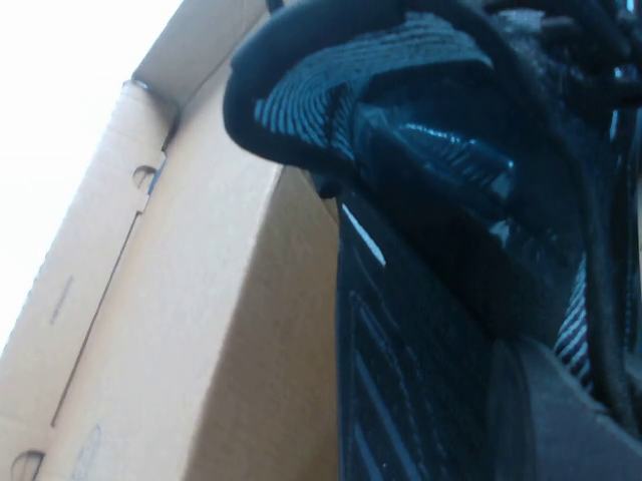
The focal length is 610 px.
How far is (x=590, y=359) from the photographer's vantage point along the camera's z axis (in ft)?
0.32

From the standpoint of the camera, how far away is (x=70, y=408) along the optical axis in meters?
0.32

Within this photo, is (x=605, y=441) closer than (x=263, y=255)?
Yes

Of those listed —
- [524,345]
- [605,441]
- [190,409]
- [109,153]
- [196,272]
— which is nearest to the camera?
[605,441]

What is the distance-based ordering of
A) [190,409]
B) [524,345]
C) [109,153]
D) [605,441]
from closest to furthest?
1. [605,441]
2. [524,345]
3. [190,409]
4. [109,153]

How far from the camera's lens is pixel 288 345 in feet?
0.73

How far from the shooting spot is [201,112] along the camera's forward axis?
1.243ft

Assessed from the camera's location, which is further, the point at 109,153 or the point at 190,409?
the point at 109,153

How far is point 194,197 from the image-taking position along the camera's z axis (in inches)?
11.83

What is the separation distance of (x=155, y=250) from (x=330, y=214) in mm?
110

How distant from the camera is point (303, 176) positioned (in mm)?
236

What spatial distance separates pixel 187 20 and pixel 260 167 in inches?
6.93

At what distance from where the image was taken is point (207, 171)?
302mm

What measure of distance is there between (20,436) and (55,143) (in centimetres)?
17.3

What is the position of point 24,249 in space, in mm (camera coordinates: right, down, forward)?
(-171, -3, 357)

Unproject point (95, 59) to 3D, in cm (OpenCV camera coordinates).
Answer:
(-14.6, -12.8, 40.4)

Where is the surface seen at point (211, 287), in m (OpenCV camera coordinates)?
(-0.039, 0.012, 0.220)

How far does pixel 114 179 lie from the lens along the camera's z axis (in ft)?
1.30

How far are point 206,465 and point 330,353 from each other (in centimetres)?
8.4

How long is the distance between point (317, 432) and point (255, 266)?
7.8cm

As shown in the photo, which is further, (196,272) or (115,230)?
(115,230)

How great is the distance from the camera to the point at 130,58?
1.412 ft

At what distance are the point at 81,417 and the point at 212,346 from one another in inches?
5.38
